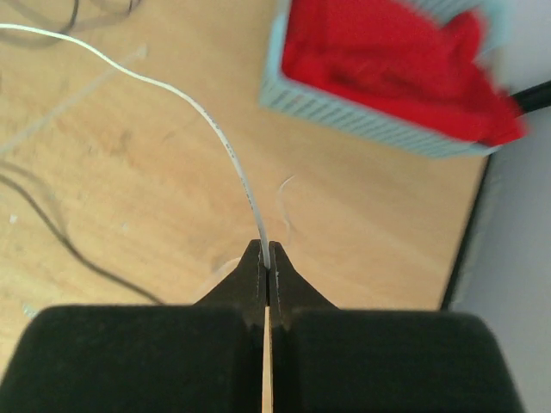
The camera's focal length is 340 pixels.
> Pick the nearer of the surface at (313,278) and the surface at (282,63).
surface at (282,63)
> How far does the surface at (411,17) lie from the point of view of this shot (cm)? Digits only.
40.1
> Can you tell me which is farther away, the surface at (252,299) or the surface at (535,231)?
surface at (535,231)
> Estimate the camera's range to the surface at (100,192). I need it in cm. Digits only.
32.8
> What distance is there between the surface at (313,278) and the surface at (100,192) (cm)? Digits only.
24.7
> What's the depth of the surface at (254,180) in this frame (cm)? Digits only.
38.3
